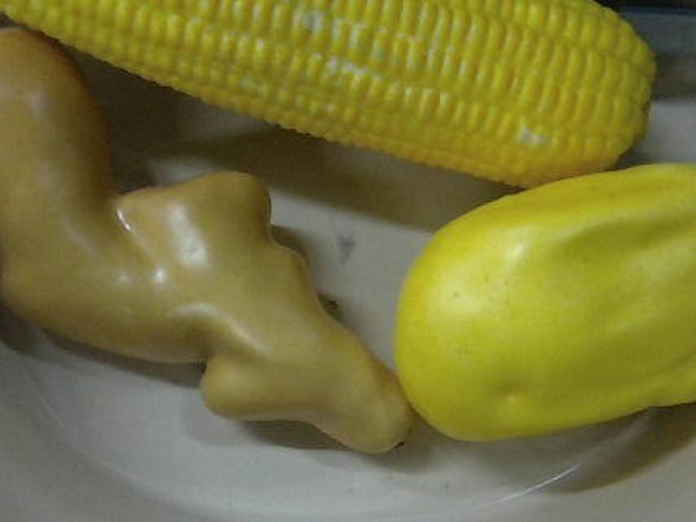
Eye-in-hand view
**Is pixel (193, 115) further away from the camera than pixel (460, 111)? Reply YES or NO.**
YES.

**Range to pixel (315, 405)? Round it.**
I'd estimate 0.17 metres.

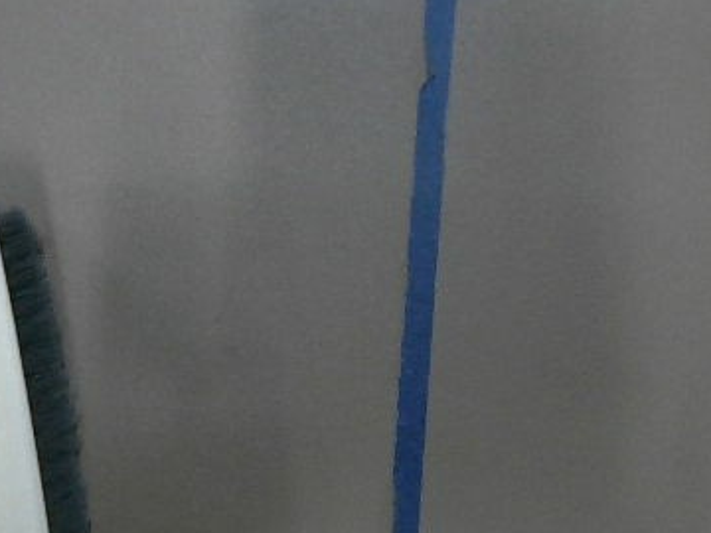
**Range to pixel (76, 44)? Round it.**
I'd estimate 0.31 metres.

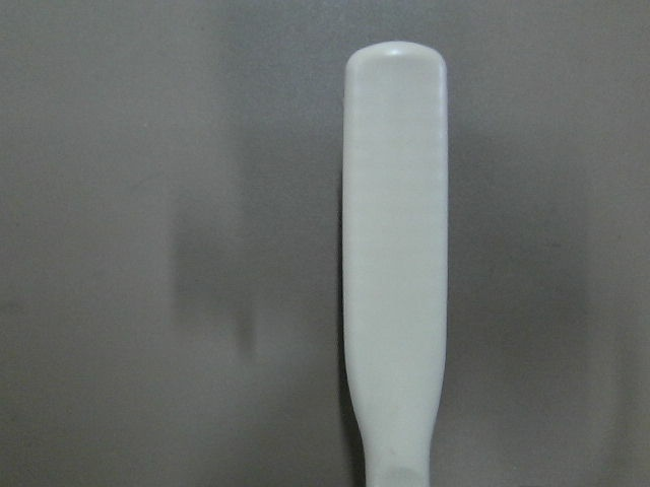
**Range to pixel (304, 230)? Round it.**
I'd estimate 0.23 metres.

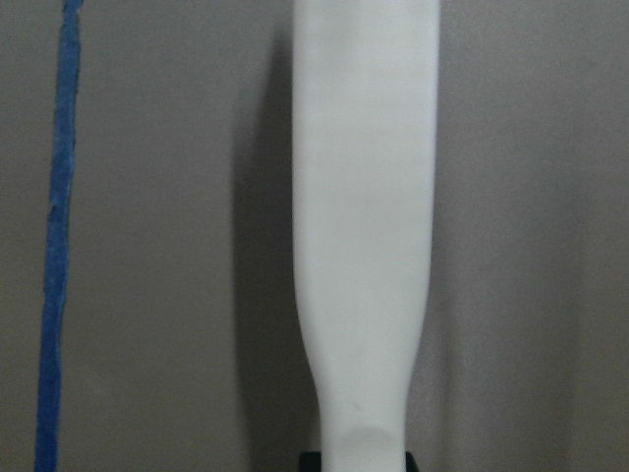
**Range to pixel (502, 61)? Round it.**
I'd estimate 0.20 metres.

